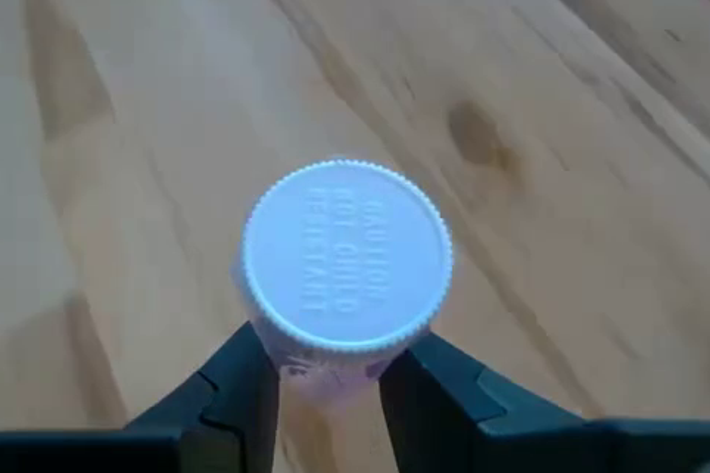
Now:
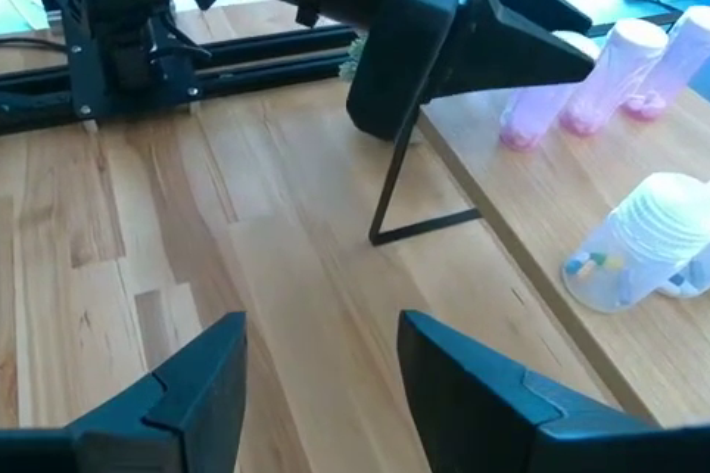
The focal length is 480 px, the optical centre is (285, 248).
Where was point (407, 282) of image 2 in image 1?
out of view
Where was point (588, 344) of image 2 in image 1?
out of view
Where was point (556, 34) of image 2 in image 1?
out of view
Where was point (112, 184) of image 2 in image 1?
out of view
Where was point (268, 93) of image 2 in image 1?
out of view
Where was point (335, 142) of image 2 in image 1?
out of view
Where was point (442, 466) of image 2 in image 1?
on the gripper
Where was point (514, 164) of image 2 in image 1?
out of view
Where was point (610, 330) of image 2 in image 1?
out of view
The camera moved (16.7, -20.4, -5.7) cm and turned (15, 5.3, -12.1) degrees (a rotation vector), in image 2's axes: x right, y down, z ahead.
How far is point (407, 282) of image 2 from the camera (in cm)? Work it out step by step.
Same point in image 1: out of view, so can't triangulate
Estimated depth ≈ 39.6 cm
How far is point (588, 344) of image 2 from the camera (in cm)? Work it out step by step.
Same point in image 1: out of view, so can't triangulate
Estimated depth ≈ 21.5 cm
